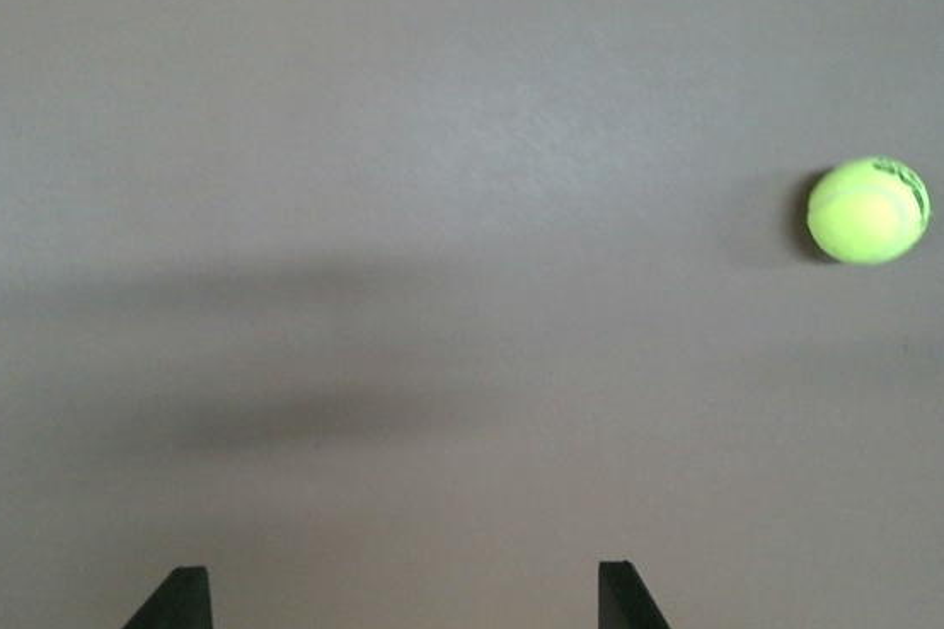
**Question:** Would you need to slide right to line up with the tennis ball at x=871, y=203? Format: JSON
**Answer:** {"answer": true}

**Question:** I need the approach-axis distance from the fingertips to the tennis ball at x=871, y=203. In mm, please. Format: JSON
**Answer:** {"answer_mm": 246}

